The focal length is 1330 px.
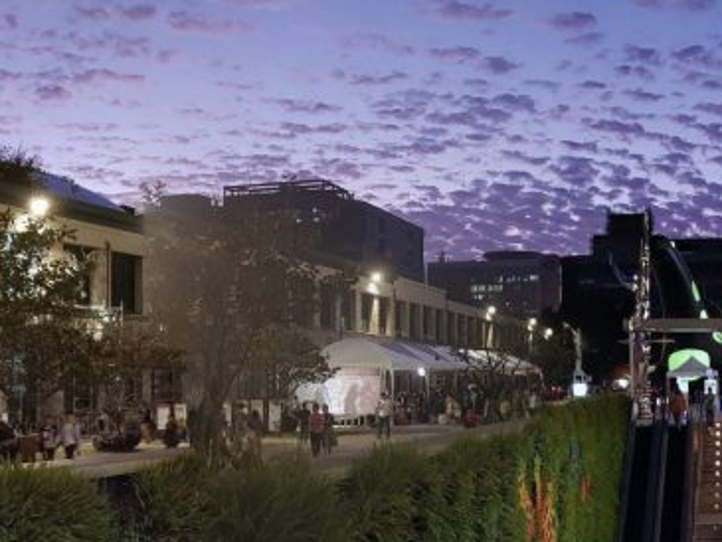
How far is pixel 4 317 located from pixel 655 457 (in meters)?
27.1

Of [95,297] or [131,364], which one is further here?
[95,297]

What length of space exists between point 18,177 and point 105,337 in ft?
64.1

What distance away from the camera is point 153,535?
10.7 m

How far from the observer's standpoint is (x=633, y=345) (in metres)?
52.5

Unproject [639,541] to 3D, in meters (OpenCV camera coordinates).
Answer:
(7.65, 7.43, 37.06)

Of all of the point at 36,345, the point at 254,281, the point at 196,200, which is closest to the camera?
the point at 36,345

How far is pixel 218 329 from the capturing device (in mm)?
33964

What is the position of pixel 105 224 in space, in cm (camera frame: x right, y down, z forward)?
(-901, -164, 4669)

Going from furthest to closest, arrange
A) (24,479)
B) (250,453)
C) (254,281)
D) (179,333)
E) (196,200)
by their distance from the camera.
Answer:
(196,200)
(179,333)
(254,281)
(250,453)
(24,479)

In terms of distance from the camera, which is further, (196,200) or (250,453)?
(196,200)

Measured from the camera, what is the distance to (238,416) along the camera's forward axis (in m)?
30.1

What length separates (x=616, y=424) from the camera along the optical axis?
38487 mm

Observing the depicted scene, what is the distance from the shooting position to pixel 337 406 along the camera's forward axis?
36626 mm

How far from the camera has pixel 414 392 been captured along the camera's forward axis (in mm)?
51744

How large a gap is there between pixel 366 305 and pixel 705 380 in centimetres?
1753

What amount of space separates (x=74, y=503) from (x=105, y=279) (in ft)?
123

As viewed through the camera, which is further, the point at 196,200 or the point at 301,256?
the point at 196,200

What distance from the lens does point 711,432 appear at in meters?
45.5

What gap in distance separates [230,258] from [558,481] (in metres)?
14.7

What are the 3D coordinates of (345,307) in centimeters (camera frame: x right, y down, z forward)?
(-82, 182, 6628)

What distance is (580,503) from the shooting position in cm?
3037

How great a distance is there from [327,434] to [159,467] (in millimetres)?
14766
